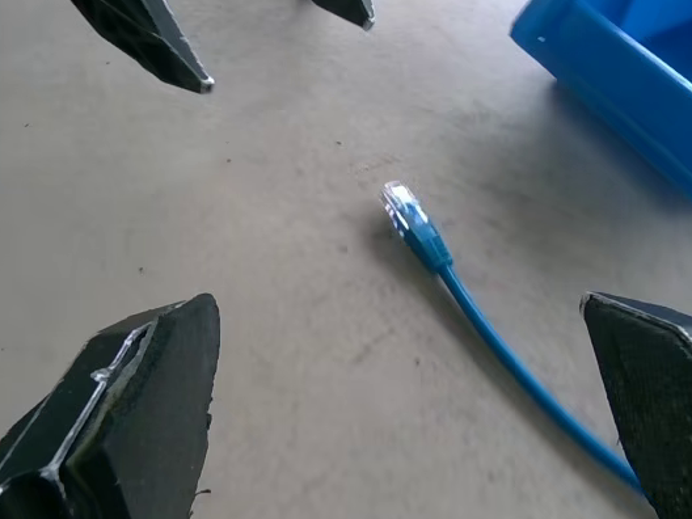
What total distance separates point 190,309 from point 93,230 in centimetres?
13.7

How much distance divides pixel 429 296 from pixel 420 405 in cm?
3.9

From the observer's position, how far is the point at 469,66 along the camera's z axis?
9.66 inches

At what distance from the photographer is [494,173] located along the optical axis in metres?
0.21

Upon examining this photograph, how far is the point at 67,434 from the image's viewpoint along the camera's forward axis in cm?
5.8

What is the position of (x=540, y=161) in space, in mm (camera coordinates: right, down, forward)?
(81, -41, 214)

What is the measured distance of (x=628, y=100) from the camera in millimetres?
203

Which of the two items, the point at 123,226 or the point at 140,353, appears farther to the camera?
the point at 123,226

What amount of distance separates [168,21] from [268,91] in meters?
0.09

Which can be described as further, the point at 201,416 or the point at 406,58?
the point at 406,58

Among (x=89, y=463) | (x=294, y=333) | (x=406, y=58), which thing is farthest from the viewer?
(x=406, y=58)

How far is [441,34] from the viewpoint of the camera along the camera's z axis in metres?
0.26

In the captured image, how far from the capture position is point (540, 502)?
0.15 m

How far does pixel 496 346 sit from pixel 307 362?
0.06m

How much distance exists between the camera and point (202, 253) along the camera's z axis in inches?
7.59

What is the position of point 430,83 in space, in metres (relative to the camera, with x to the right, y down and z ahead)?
(0.039, -0.082, 0.241)

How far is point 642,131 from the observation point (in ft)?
0.66

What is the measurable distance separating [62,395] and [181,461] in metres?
0.02

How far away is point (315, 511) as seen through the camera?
0.14 m

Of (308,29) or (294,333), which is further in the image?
(308,29)

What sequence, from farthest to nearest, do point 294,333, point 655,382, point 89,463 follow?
point 294,333 > point 655,382 > point 89,463

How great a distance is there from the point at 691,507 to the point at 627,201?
0.523ft

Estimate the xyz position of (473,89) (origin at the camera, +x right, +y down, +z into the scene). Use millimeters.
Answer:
(59, -78, 237)
